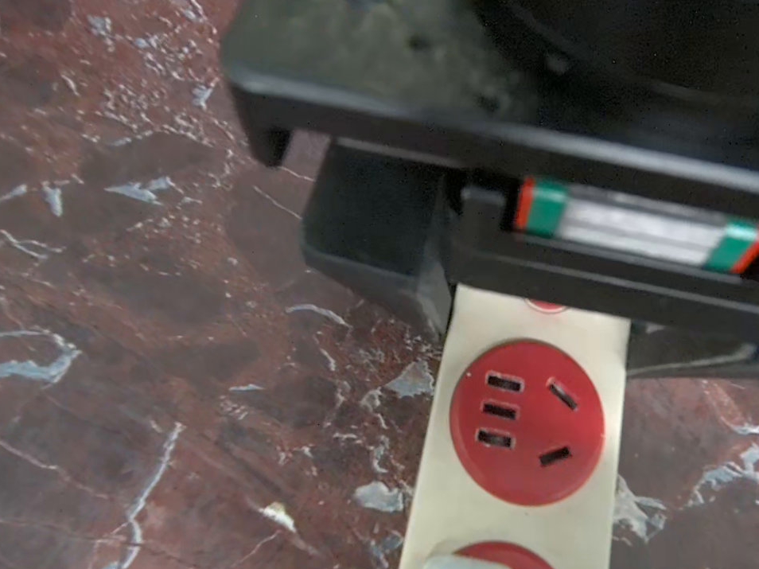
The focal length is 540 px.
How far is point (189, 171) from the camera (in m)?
0.16
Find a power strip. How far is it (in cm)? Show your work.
Pixel: (459, 517)
Edge pixels: (419, 468), (613, 507)
Apparent size = √((613 - 419)² + (507 - 468)²) = 198 px
True size ≈ 4.3 cm
Depth = focal length · true size / apparent size = 540 · 4.3 / 198 = 11.7 cm
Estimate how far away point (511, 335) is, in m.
0.13
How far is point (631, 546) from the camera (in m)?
0.16
